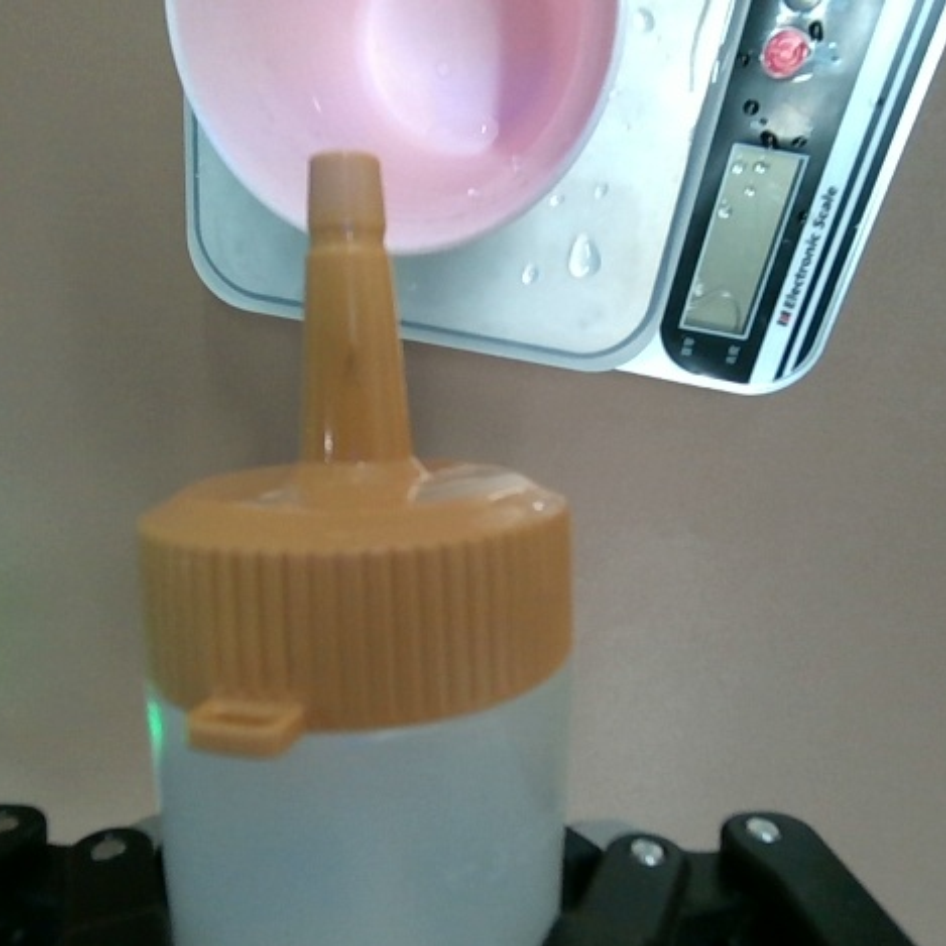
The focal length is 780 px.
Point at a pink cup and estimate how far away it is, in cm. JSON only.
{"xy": [414, 83], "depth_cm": 20.2}
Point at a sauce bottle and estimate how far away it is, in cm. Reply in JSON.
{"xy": [362, 809], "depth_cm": 7.4}
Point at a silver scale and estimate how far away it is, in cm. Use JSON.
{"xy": [755, 224], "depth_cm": 22.6}
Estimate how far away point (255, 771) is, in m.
0.074
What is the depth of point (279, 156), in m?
0.147
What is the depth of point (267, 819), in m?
0.076
